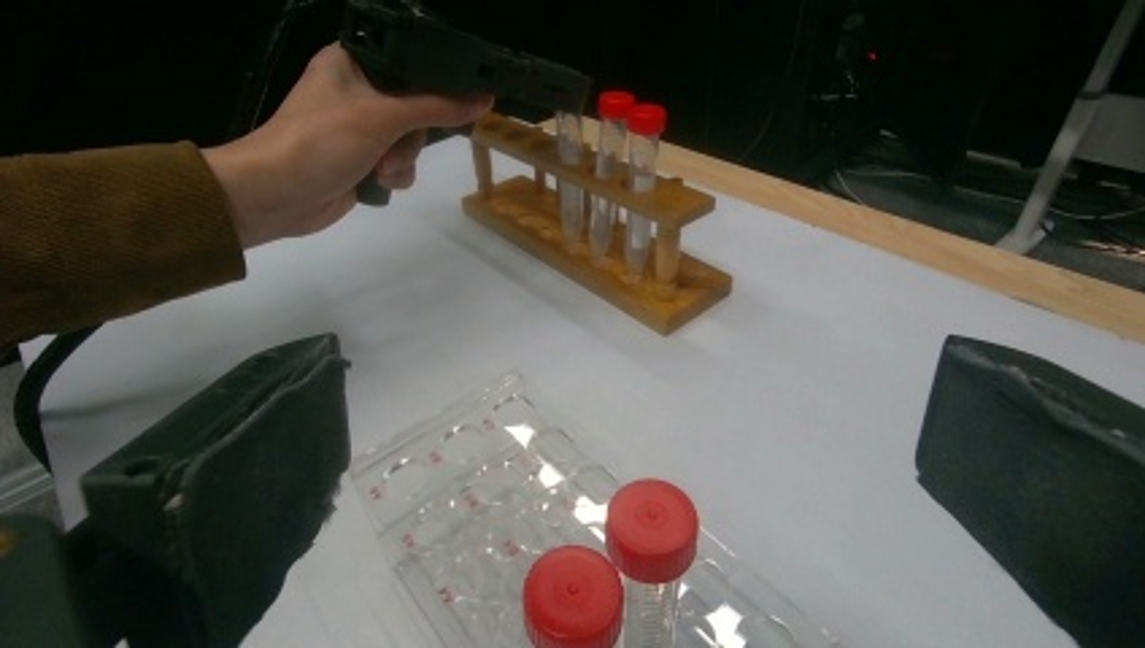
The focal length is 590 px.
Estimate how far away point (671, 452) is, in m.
0.30
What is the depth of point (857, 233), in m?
0.50
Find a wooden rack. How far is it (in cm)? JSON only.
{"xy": [514, 206], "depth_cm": 49.8}
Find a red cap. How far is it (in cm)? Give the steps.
Position in the image: (573, 589)
Edges: (525, 596), (622, 596)
Span in the image = 622 − 525 = 97 px
True span ≈ 2.0 cm
Distance = focal length × true span / span in the image = 590 × 2.0 / 97 = 12.2 cm
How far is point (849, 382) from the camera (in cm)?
33.5
